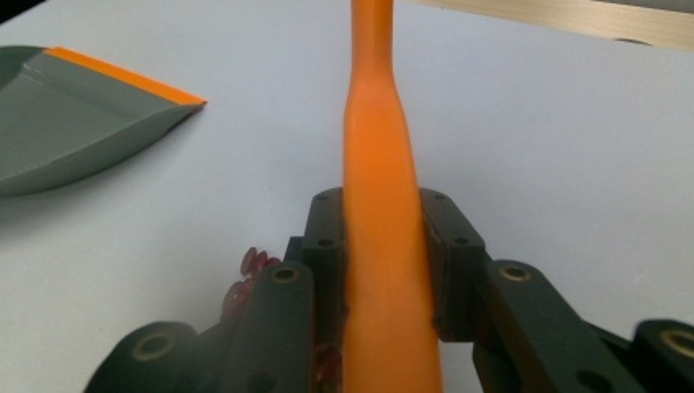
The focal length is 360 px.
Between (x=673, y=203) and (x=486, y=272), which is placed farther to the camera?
(x=673, y=203)

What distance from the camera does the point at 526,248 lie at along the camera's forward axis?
0.17 metres

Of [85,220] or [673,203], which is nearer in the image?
[673,203]

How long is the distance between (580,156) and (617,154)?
0.83 inches

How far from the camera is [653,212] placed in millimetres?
178

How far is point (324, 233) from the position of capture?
0.269 feet

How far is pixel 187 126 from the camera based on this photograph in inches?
9.49

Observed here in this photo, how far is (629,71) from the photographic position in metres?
0.24

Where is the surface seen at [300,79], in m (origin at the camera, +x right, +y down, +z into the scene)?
(-0.034, -0.086, 0.263)

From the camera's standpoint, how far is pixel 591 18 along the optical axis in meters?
0.32

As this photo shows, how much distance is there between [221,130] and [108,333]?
13.3 centimetres

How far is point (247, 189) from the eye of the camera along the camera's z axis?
0.20 metres

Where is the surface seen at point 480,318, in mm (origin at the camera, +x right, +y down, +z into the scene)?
(27, 25, 72)

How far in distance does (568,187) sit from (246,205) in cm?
17.6

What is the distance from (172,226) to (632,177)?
25.1cm

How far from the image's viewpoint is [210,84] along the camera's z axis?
0.27 meters

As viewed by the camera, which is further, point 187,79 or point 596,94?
point 187,79
